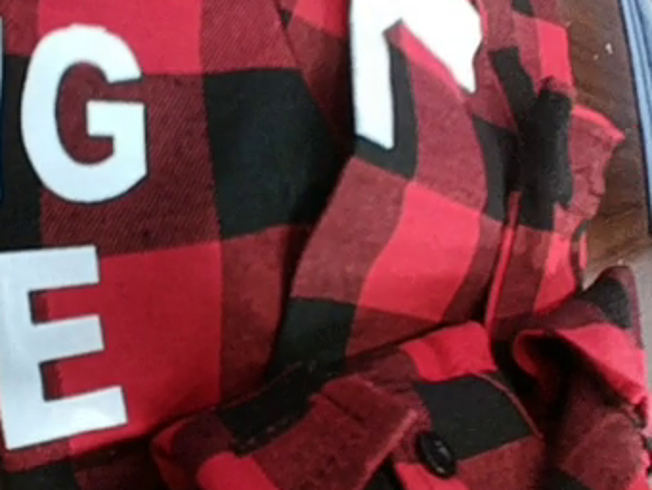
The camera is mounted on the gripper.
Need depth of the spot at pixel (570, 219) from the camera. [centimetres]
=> 21.7
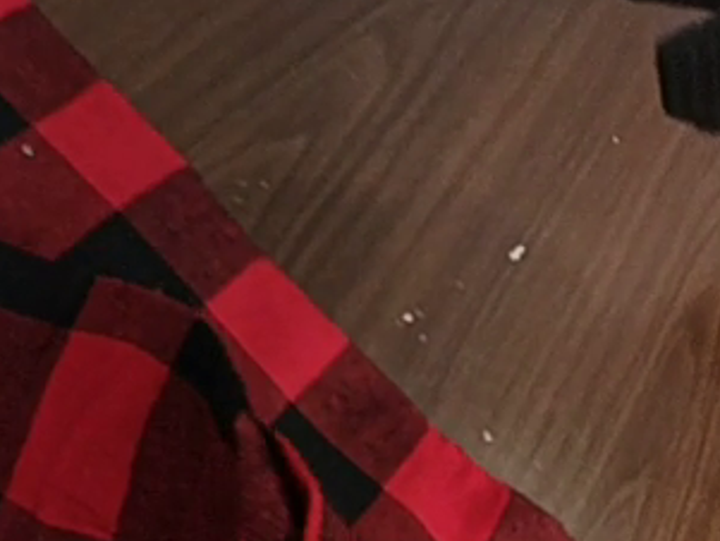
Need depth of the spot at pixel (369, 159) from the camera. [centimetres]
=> 29.4
